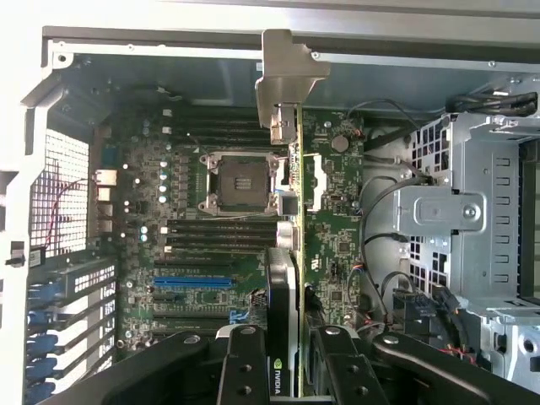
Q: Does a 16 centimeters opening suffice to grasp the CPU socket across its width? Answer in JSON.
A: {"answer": true}
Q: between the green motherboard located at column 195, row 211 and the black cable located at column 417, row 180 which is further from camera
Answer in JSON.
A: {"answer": "green motherboard"}
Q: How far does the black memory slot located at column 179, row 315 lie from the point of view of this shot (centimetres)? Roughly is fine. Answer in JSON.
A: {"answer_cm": 39}
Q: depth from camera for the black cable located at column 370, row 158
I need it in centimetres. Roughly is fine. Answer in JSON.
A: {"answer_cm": 41}
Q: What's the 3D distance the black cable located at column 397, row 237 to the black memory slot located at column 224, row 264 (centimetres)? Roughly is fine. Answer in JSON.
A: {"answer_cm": 21}
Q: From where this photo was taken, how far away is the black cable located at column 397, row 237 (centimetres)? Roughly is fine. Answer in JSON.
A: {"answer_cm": 40}
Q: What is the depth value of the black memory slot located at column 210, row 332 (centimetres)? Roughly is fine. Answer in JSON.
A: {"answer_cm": 38}
